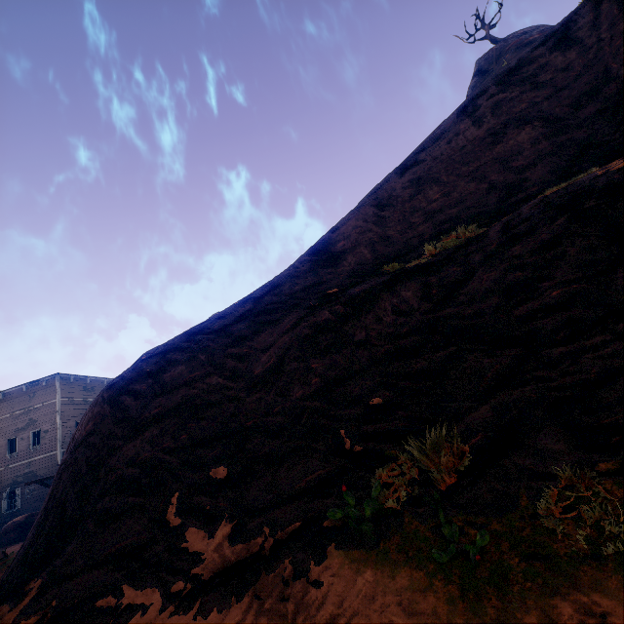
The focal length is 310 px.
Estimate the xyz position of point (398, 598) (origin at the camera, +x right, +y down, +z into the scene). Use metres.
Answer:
(0.73, 2.41, 2.63)

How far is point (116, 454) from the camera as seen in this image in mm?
6996

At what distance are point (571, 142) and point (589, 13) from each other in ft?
17.0

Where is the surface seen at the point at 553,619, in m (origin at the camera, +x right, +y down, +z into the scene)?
(1.58, 2.02, 2.05)

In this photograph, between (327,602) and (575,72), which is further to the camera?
(575,72)

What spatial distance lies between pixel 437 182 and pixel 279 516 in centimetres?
1134

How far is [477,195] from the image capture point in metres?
9.96

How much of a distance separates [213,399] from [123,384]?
3.64 meters

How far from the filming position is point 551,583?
2.25 meters

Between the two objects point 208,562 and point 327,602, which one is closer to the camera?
point 327,602

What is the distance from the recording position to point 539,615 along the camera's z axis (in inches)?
82.8

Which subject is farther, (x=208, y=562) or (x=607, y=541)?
(x=208, y=562)

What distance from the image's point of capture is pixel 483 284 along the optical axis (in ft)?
20.1

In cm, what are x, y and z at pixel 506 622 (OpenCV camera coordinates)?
(134, 213, 214)

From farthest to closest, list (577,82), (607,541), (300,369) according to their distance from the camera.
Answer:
(577,82) → (300,369) → (607,541)

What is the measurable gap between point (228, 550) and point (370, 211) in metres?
11.2

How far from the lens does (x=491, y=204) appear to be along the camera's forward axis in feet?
30.7

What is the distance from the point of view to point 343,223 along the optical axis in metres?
12.2

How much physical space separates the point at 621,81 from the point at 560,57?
2750 millimetres

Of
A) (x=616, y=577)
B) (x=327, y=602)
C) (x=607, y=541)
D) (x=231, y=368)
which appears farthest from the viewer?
(x=231, y=368)

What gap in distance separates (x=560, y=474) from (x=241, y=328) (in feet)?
26.7

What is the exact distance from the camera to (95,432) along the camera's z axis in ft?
26.5

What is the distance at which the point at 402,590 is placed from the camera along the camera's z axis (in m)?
2.68
